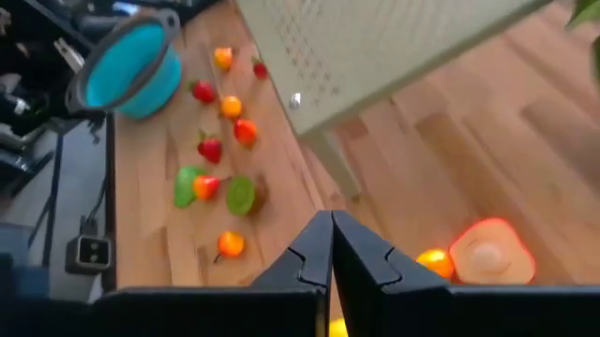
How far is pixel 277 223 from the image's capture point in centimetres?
36.0

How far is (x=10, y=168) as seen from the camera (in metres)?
2.301

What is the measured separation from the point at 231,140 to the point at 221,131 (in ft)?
0.090

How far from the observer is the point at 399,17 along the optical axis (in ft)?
0.686

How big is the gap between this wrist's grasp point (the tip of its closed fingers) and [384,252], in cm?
3.9

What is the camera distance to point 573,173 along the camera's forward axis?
26.5cm

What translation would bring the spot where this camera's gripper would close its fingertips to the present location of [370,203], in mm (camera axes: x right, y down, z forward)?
(59, 20, 218)

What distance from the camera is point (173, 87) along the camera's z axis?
53.1cm

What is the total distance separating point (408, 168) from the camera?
1.072 ft

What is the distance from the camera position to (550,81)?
303mm

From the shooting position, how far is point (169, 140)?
0.498 m

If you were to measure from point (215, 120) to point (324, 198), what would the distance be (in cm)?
23.4

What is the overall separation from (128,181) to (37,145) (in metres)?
2.782

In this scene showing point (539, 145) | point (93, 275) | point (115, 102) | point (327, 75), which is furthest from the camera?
point (115, 102)

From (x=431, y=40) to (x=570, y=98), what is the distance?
202 mm

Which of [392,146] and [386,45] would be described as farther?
[392,146]

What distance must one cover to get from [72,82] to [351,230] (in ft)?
2.133

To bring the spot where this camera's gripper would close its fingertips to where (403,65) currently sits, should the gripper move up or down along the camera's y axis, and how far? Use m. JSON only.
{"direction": "up", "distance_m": 0.084}

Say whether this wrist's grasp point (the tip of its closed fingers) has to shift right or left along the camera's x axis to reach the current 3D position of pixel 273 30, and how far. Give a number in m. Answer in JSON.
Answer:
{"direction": "left", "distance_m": 0.039}

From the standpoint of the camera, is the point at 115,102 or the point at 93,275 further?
the point at 115,102

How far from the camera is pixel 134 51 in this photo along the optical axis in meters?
0.581

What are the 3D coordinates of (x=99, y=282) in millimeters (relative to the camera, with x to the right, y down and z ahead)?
(-287, 159, 418)

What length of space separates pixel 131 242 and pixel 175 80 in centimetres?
27.9

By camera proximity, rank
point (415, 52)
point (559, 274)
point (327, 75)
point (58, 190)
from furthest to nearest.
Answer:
point (58, 190) > point (559, 274) > point (327, 75) > point (415, 52)

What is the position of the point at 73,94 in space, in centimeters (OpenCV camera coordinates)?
(-39.8, -12.7, 51.4)

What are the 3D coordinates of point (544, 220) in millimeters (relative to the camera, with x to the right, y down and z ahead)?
(207, 46, 261)

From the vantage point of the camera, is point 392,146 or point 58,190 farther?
point 58,190
